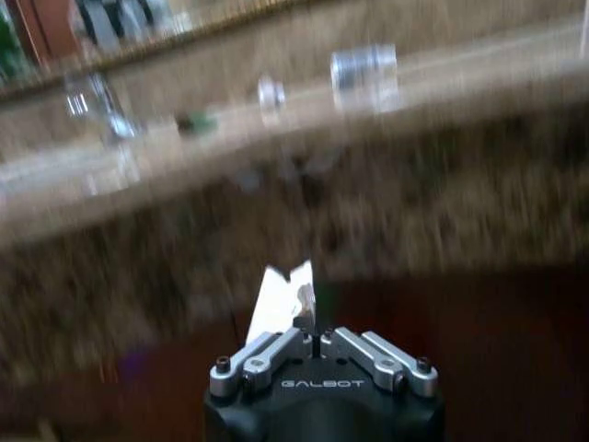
> How far off is the point at 99,25 from whoever took this picture? Round it.
1.4 meters
